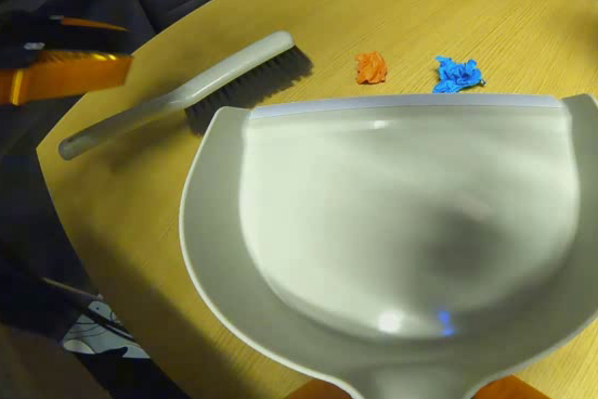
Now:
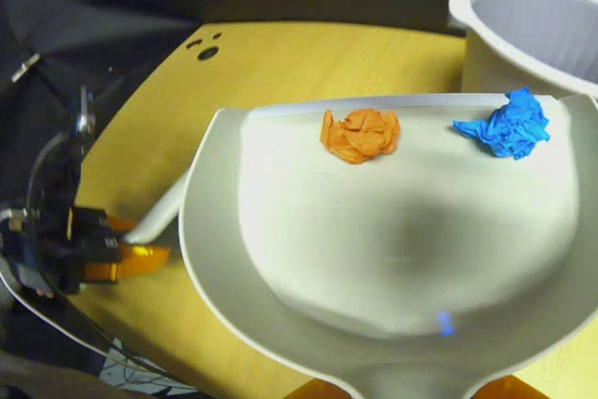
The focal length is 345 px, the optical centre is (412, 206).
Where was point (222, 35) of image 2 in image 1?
out of view
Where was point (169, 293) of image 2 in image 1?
[160, 207]
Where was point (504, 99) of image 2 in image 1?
moved
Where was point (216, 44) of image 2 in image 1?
out of view
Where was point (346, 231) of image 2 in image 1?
moved
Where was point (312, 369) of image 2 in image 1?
on the gripper
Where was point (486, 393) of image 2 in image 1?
on the gripper
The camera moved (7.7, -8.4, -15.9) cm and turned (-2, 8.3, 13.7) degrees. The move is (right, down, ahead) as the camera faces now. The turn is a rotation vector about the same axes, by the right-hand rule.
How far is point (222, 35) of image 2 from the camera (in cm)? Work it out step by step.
Match in image 1: out of view, so can't triangulate
Depth: about 66.5 cm
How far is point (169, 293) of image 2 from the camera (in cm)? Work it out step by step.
Match in image 1: (160, 207)
Lens distortion: too large to triangulate
Depth: about 37.9 cm
